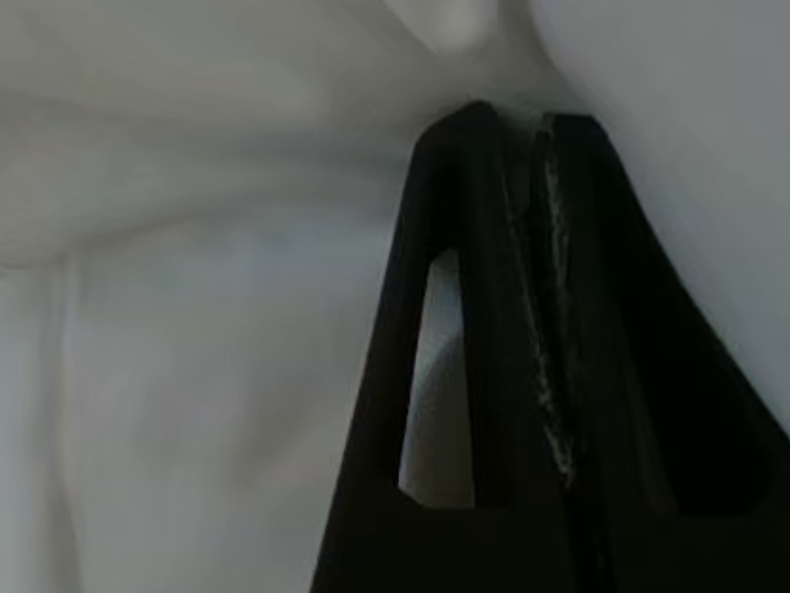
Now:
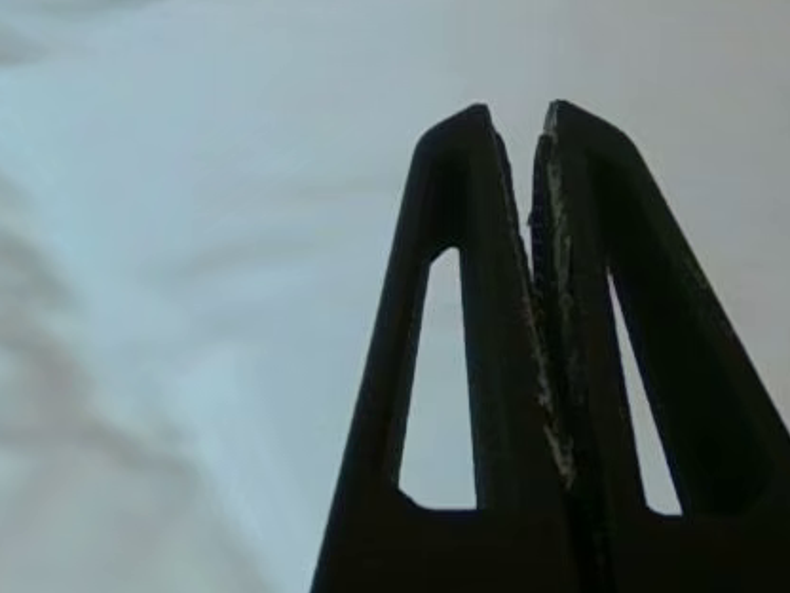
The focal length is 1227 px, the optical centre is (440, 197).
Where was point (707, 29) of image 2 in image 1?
out of view
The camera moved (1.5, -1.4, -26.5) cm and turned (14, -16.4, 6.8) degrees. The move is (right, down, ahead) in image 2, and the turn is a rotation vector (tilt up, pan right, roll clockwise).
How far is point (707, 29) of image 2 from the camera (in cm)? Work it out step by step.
Match in image 1: out of view, so can't triangulate
Estimated depth: about 32.9 cm
